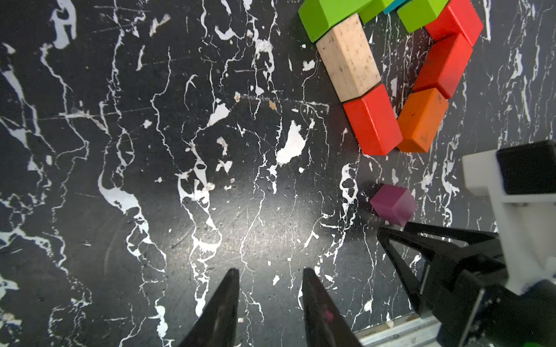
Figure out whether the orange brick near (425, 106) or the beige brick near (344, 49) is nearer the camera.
The beige brick.
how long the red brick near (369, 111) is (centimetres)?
6 centimetres.
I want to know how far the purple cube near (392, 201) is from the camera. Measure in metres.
0.21 metres.
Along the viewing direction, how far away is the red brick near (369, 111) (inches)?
7 inches.
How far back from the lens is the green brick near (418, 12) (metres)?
0.20 metres.
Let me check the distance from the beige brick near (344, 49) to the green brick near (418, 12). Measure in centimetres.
11 centimetres.
